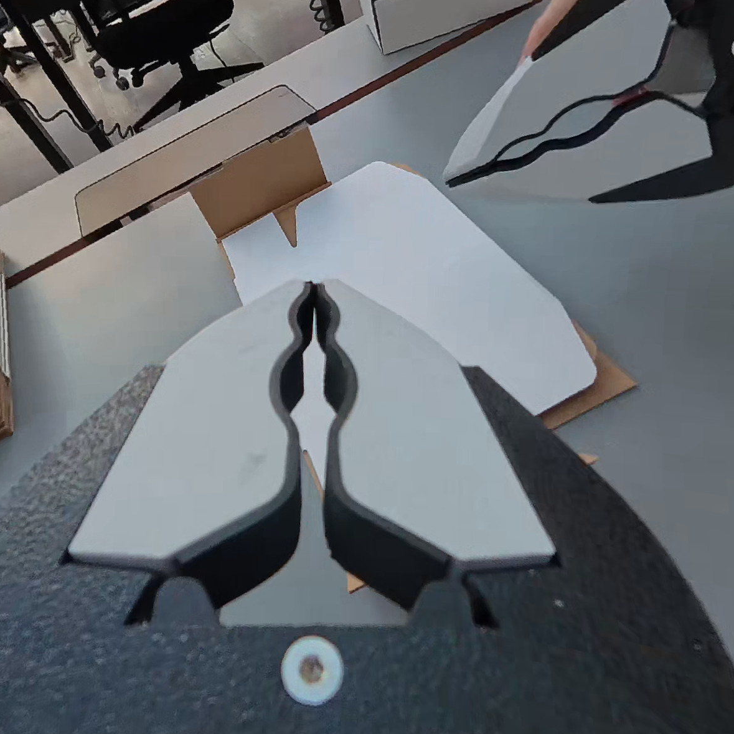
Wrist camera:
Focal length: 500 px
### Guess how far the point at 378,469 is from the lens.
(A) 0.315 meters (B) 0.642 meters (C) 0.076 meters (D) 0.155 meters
C

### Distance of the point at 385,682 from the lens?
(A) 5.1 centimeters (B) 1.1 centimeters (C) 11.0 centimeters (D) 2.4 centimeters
A

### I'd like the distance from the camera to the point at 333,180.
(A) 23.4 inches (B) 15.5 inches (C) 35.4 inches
B

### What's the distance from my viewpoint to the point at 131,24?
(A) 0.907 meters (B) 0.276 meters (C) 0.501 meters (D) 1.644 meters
D

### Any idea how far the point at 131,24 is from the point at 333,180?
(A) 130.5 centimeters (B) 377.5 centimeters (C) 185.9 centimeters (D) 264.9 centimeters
C

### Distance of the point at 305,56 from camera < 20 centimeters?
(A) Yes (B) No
B

